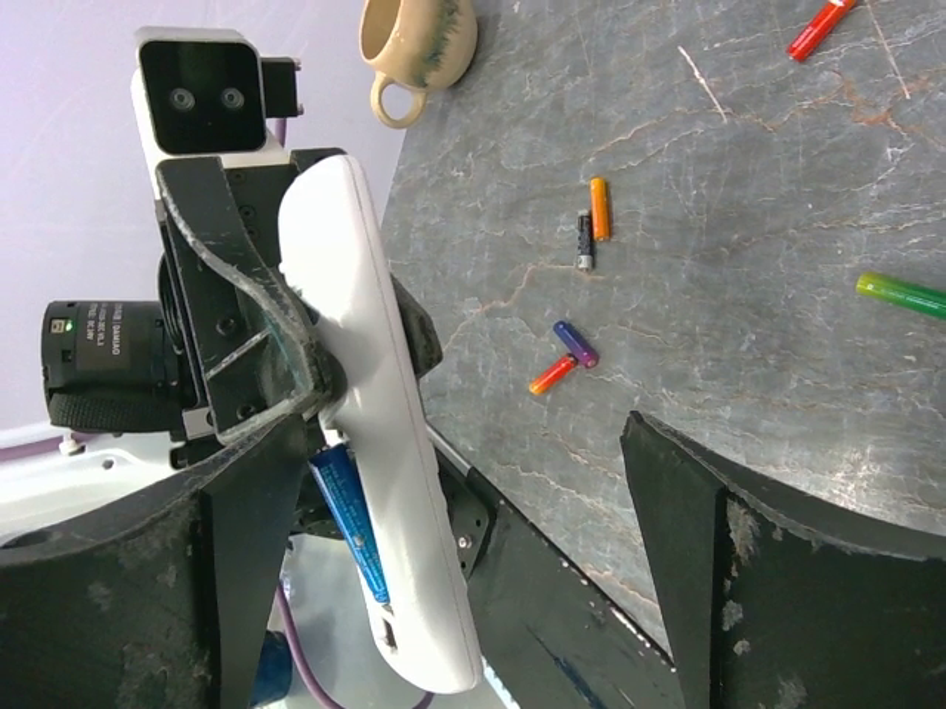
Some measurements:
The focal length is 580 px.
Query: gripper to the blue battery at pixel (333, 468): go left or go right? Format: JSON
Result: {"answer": "left"}
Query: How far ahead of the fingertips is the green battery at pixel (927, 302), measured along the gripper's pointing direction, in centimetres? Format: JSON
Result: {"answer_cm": 8.4}
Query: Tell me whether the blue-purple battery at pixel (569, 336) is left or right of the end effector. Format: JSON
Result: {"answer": "right"}
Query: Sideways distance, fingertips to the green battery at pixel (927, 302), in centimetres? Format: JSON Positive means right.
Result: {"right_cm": 19.2}
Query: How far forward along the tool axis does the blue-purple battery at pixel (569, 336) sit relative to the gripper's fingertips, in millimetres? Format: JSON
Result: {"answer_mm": 181}
